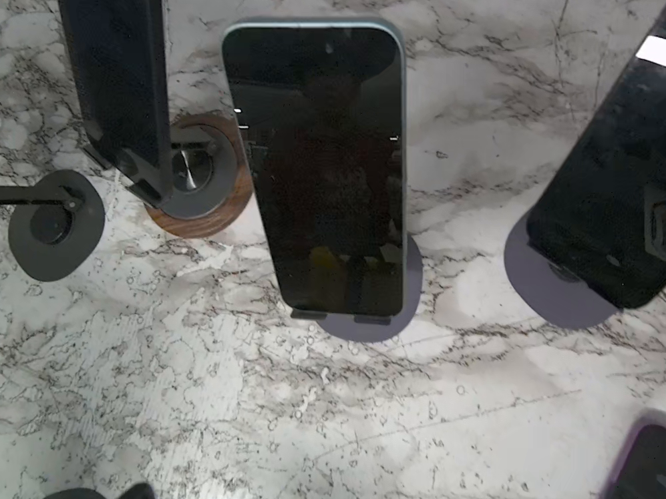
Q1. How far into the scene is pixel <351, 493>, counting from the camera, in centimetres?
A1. 29.1 centimetres

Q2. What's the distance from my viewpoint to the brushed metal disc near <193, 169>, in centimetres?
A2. 35.6 centimetres

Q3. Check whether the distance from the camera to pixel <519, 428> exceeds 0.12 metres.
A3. yes

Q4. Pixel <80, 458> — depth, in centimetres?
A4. 34.7 centimetres

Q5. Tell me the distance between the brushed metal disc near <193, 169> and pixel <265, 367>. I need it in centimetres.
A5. 14.9 centimetres

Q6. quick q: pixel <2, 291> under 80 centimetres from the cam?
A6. yes

